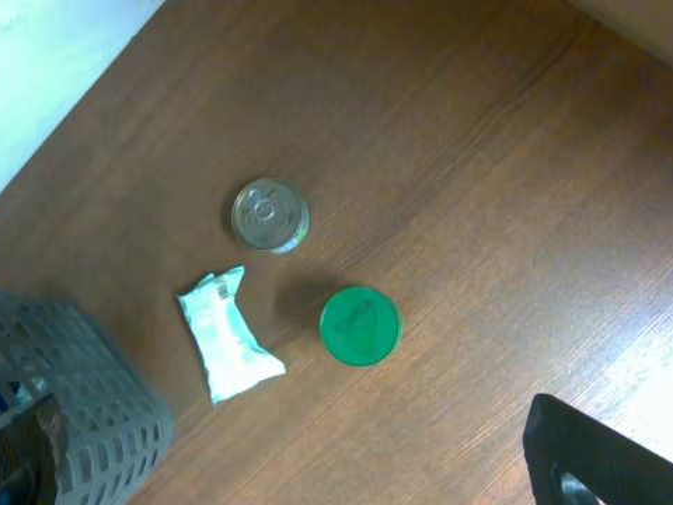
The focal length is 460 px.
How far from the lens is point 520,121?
18.14 inches

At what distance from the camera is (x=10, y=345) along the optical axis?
34.3cm

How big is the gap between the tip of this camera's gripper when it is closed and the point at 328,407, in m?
0.380

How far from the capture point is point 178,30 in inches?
21.60

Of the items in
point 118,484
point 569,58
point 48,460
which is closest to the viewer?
point 48,460

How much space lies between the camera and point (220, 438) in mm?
470

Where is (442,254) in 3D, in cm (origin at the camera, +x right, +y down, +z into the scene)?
(10.2, 0.2, 45.6)

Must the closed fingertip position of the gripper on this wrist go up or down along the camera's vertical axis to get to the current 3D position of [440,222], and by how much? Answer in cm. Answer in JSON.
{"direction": "up", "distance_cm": 6.5}

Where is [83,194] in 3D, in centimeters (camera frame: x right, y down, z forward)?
(-31.7, -7.3, 54.1)

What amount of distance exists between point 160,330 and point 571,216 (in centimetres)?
43.7

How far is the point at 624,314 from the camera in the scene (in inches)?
16.61

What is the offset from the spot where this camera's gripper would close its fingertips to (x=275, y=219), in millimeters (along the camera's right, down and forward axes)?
(-54, -68, 364)

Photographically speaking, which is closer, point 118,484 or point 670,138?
point 118,484

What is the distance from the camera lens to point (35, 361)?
35.7cm

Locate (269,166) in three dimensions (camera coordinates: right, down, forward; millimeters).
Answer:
(-75, -96, 502)

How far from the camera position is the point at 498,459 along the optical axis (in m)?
0.423

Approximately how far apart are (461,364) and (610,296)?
143 mm

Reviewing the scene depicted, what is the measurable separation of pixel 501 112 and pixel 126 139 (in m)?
0.429

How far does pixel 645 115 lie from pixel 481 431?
1.076ft

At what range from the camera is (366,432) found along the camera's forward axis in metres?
0.446

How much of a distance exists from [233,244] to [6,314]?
22.4 cm

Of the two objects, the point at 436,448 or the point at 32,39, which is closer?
the point at 436,448

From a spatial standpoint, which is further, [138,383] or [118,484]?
[138,383]

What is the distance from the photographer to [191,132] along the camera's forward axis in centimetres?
52.6

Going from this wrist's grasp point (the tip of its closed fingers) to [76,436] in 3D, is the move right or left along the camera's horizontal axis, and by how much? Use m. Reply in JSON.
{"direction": "left", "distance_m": 0.186}

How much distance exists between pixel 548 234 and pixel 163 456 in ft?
1.474

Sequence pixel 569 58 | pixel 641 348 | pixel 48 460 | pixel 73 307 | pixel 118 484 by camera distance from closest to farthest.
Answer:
pixel 48 460
pixel 118 484
pixel 641 348
pixel 569 58
pixel 73 307
